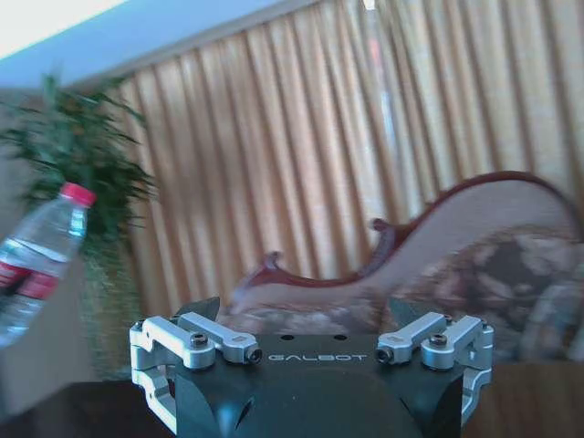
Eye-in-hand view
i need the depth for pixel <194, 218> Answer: 8.6 feet
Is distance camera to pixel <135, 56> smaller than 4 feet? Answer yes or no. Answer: no
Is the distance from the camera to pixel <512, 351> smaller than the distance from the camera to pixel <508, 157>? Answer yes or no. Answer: yes
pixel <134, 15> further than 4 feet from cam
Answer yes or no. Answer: yes
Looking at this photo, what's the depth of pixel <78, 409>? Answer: 2.2 feet
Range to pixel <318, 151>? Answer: 7.6 feet
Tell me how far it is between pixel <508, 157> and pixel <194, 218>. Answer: 6.8 feet
